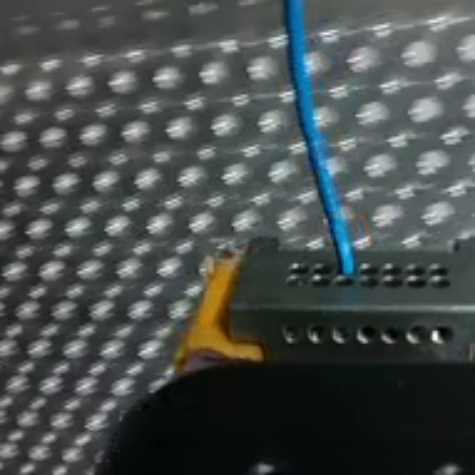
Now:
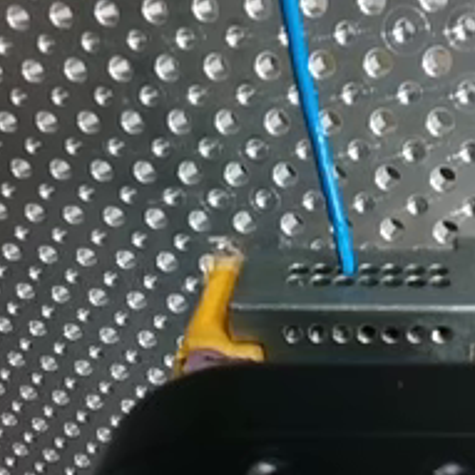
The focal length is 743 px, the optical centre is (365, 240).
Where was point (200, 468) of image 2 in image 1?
on the gripper
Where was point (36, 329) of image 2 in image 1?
out of view
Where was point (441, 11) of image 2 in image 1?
[66, 429]
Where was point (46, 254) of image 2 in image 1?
out of view
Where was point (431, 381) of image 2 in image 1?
on the gripper
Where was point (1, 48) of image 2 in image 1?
out of view
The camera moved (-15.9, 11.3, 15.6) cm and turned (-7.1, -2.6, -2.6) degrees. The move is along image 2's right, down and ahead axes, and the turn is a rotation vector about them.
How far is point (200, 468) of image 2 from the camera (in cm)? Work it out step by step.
Same point in image 1: it moves with the camera, so can't triangulate
Depth by eye: about 7.3 cm
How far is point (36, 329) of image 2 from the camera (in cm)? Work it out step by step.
Same point in image 1: out of view, so can't triangulate
Depth by eye: about 35.9 cm
